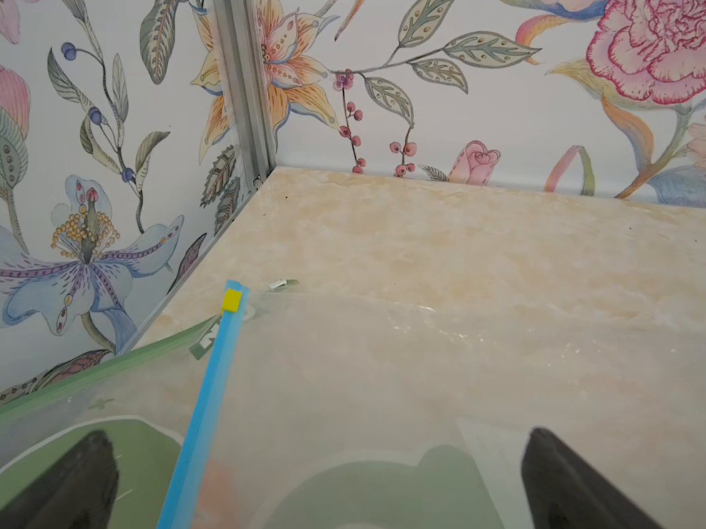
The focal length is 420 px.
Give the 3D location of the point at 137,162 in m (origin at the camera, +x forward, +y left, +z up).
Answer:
(0.362, 0.198, 0.088)

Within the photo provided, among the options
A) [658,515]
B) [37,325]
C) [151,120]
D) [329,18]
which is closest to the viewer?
[658,515]

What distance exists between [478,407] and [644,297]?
0.560 ft

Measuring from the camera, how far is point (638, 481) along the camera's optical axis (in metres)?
0.251

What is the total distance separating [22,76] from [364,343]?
11.44 inches

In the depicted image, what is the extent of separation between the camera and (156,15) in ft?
1.144

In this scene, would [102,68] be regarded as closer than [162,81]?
Yes

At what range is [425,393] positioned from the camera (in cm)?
29.1

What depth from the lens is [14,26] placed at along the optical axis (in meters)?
0.238

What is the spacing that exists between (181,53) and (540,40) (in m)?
0.352

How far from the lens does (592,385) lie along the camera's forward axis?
293 mm

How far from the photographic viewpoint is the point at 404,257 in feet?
1.278

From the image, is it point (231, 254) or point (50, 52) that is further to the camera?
point (231, 254)

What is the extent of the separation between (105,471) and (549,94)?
469 mm

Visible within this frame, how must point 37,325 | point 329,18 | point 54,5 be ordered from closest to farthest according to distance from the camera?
1. point 54,5
2. point 37,325
3. point 329,18

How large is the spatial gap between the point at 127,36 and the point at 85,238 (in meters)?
0.163

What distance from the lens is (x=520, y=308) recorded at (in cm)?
34.4

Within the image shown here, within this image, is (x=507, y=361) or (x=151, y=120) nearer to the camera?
(x=507, y=361)

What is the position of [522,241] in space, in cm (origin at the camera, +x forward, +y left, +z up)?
(40.3, -15.4, 2.3)

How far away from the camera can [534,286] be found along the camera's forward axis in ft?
1.183

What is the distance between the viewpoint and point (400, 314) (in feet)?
1.121

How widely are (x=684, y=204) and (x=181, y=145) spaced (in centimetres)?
53.5

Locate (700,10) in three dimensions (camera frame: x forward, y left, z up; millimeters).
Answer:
(362, -295, 205)
